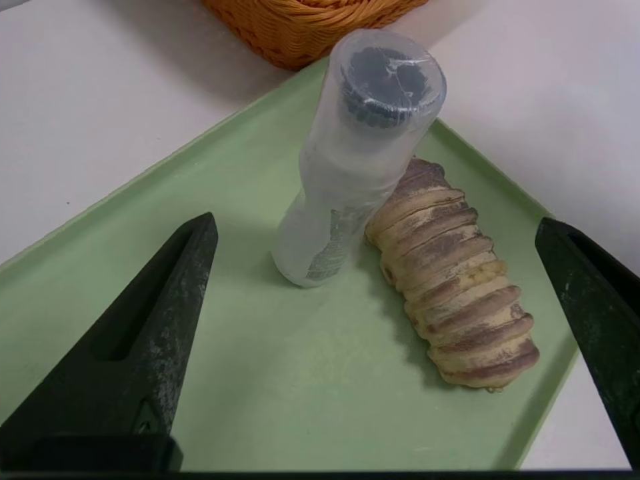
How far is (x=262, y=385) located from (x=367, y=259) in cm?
9.8

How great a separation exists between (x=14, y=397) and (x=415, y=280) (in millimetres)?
207

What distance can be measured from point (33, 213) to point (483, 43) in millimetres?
383

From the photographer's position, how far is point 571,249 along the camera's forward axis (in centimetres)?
10.1

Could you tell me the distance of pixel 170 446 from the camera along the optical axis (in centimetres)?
6.4

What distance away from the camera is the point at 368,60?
13.3cm

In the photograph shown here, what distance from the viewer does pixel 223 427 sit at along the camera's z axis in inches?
8.57

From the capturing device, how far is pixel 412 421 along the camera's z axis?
0.235 m

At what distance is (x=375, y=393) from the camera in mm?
238

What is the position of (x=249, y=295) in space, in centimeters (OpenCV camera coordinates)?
(-4.0, 3.2, 24.9)

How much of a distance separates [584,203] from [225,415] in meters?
0.307

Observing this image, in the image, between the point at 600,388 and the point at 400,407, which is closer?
the point at 600,388

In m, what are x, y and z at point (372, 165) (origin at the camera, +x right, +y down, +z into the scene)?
(0.018, -0.025, 0.147)

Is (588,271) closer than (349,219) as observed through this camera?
Yes

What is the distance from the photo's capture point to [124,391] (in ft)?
0.230

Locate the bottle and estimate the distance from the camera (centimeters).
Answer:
(349,174), 15.2 centimeters

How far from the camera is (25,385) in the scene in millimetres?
211

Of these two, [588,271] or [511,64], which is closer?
[588,271]
